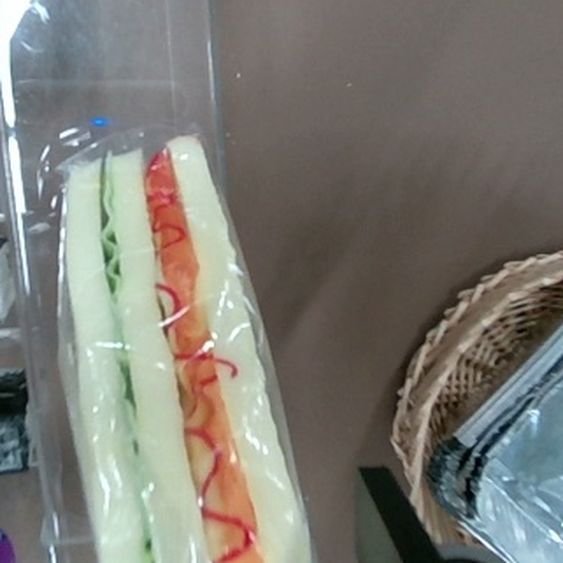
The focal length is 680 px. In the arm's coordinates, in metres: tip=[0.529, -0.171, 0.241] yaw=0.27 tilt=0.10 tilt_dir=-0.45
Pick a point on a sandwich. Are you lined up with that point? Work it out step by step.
Sandwich: at (174, 400)
Going straight down, the gripper lands at: (164, 432)
Error right in the image ≈ 0.004 m
Error up in the image ≈ 0.005 m
Image right, in the arm's axes = (cos(yaw), sin(yaw)) = (cos(0.27), sin(0.27)) = (0.964, 0.267)
Image up, in the arm's axes = (-sin(yaw), cos(yaw)) = (-0.267, 0.964)
Move = error right × image right + error up × image up = 0.004 × (0.964, 0.267) + 0.005 × (-0.267, 0.964) = (0.003, 0.006) m
Goal = tip + move = (0.529, -0.171) + (0.003, 0.006) = (0.532, -0.165) m
Distance to move = √(0.003² + 0.006²) = 0.007 m
Lined up (within 0.02 m)? 0.007 < 0.02, so yes
